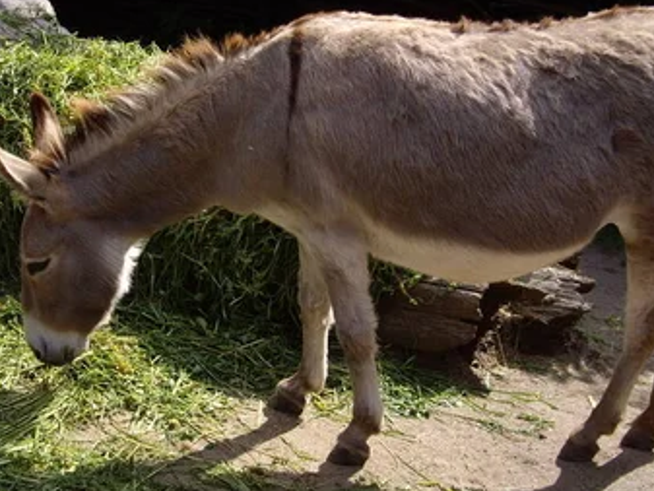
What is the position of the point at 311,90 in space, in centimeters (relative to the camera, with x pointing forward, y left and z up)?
(439, 6, 58)

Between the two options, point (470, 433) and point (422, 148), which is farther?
point (470, 433)

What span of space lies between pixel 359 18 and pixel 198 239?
1511 mm

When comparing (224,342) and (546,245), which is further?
(224,342)

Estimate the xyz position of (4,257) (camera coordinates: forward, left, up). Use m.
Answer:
(5.81, 1.63, -0.06)

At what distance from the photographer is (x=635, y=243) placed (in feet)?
15.7

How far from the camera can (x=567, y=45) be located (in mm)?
4672

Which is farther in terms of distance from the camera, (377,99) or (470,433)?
(470,433)

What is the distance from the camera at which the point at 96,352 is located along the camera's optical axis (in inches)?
206

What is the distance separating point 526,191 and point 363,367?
36.2 inches

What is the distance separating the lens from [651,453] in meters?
5.21

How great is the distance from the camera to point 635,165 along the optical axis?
15.1 ft

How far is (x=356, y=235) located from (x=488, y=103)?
2.30 ft

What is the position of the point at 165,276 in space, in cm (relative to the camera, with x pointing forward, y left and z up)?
(574, 80, -15)

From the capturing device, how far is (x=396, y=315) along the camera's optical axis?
18.8ft

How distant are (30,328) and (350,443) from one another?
1.36m

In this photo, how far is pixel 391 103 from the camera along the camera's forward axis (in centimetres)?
440

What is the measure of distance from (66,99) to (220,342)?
1.46 m

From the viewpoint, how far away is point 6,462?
432 cm

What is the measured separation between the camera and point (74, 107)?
15.2 feet

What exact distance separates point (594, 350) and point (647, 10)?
199cm
